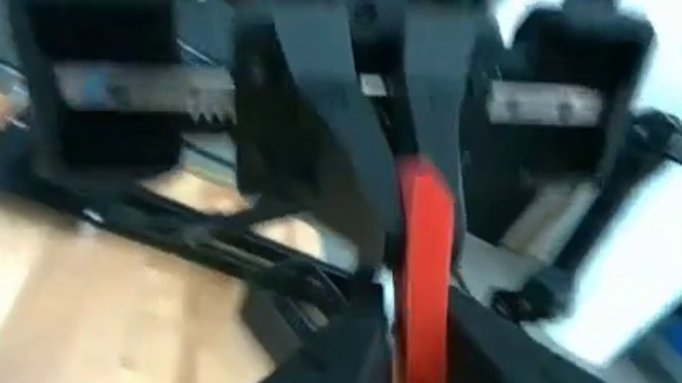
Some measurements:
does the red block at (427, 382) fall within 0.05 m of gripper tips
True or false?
True.
